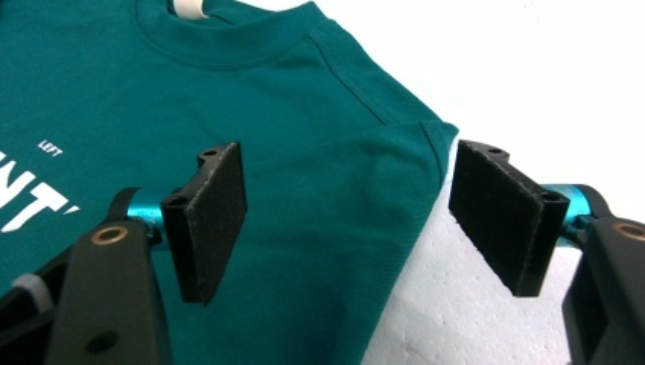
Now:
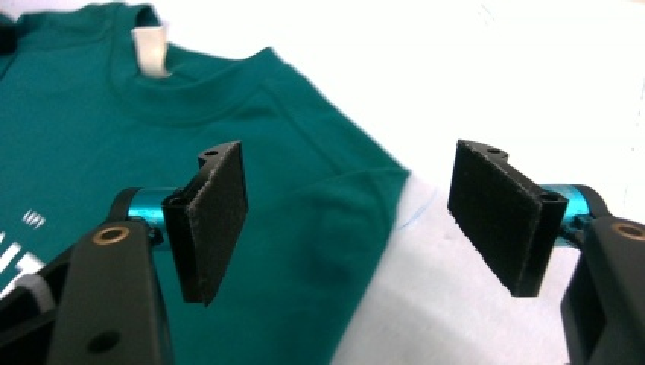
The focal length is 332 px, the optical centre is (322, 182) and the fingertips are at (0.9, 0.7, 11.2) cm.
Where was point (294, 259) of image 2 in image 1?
[344, 201]
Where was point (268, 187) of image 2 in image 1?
[313, 134]
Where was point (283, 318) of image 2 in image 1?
[334, 257]
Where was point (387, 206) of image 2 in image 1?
[440, 157]
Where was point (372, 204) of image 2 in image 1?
[425, 154]
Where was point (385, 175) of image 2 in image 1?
[438, 127]
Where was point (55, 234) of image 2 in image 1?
[74, 166]
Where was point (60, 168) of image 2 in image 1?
[79, 100]
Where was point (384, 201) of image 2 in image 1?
[437, 153]
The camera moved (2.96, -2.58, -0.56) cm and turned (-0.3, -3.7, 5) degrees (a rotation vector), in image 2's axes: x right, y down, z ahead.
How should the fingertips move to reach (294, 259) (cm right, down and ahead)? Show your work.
Match in image 1: (344, 201)
Lens distortion: small
Without the rotation = (344, 201) rotated by (0.3, 3.7, -5) degrees = (367, 196)
Shift in x = 367 - 294 = 73 px
Pixels from centre = 367 - 322 = 45 px
Depth = (focal length * move right - pixels from centre * move ahead) / shift = (332 * 2.96 - 45 * (-0.56)) / 73 = (982.72 - (-25.2)) / 73 = 1007.92 / 73 = 13.8 cm
Right of the camera = (x - centre x) * depth / focal length = (294 - 322) * 13.8 / 332 = -1.2 cm
Down from the camera = (y - centre y) * depth / focal length = (259 - 182) * 13.8 / 332 = 3.2 cm
From the fingertips = (right, down, depth) - fingertips = (-1.2, 3.2, 13.8) - (0.9, 0.7, 11.2) = (-2.1, 2.5, 2.6) cm
Would closing now pinch that exact spot? no
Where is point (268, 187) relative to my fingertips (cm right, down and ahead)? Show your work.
Match in image 1: (313, 134)
Lens distortion: small
Without the rotation = (313, 134) rotated by (0.3, 3.7, -5) degrees = (330, 132)
Shift in x = 330 - 268 = 62 px
Pixels from centre = 330 - 322 = 8 px
Depth = (focal length * move right - pixels from centre * move ahead) / shift = (332 * 2.96 - 8 * (-0.56)) / 62 = (982.72 - (-4.48)) / 62 = 987.2 / 62 = 15.9 cm
Right of the camera = (x - centre x) * depth / focal length = (268 - 322) * 15.9 / 332 = -2.6 cm
Down from the camera = (y - centre y) * depth / focal length = (187 - 182) * 15.9 / 332 = 0.2 cm
From the fingertips = (right, down, depth) - fingertips = (-2.6, 0.2, 15.9) - (0.9, 0.7, 11.2) = (-3.5, -0.5, 4.7) cm
Would closing now pinch that exact spot? no
